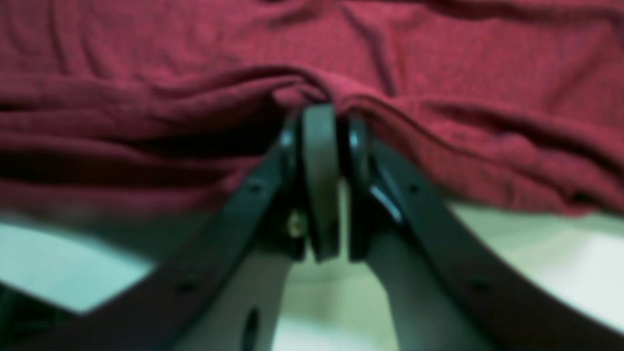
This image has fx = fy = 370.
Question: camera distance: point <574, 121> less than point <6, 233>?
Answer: Yes

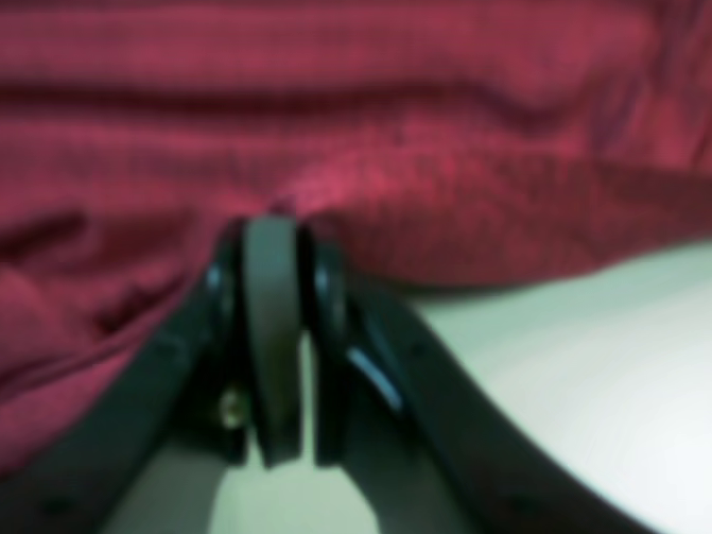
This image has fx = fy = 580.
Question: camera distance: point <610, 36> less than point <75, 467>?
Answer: No

